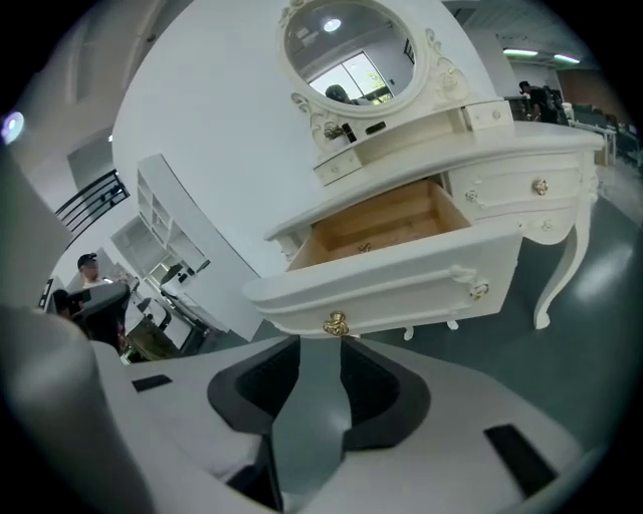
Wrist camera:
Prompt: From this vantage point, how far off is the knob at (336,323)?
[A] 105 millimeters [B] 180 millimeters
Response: [B] 180 millimeters

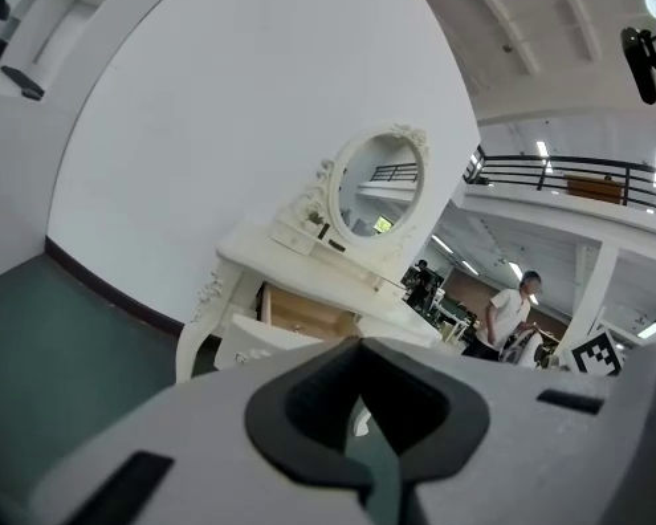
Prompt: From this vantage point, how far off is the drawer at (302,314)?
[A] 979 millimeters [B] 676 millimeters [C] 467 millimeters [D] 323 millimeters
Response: [B] 676 millimeters

